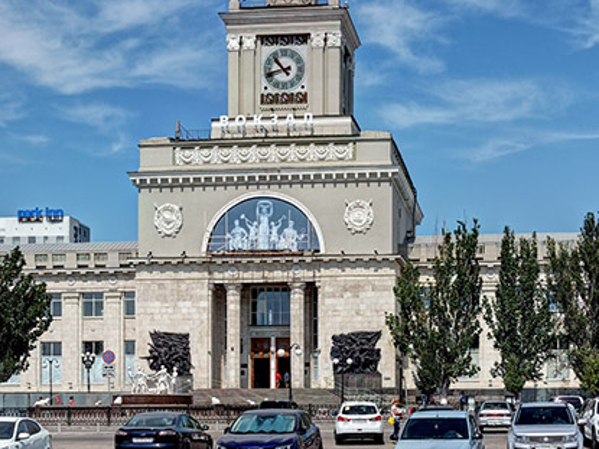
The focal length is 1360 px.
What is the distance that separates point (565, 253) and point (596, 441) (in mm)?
35767

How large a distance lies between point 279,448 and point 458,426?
3.96 metres

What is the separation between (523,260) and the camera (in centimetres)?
7655

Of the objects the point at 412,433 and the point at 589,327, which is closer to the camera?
the point at 412,433

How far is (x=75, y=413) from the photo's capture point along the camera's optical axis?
60919 millimetres

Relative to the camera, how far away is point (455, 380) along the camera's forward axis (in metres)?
78.9

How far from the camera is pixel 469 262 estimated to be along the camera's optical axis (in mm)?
76564

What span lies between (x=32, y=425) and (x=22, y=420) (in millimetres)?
641

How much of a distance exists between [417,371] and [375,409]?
2619 cm

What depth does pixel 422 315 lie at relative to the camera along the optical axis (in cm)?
7419

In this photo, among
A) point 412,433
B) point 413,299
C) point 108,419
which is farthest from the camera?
point 413,299

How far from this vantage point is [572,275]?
249 feet

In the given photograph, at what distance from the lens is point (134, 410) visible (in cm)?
6413

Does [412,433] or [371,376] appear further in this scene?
[371,376]

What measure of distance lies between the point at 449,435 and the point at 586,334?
4763 cm

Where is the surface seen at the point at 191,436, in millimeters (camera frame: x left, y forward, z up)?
(2892, 36459, -5671)

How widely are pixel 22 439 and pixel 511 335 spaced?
4552cm

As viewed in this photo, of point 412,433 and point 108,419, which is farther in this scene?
point 108,419

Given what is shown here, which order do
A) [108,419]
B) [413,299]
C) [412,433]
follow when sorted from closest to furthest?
[412,433] < [108,419] < [413,299]

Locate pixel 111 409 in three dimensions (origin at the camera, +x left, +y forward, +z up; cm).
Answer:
(843, 6132, -831)

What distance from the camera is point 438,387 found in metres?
73.6

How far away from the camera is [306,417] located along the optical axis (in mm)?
32896

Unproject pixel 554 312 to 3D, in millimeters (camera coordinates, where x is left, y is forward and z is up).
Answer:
(-14632, 77902, -5045)
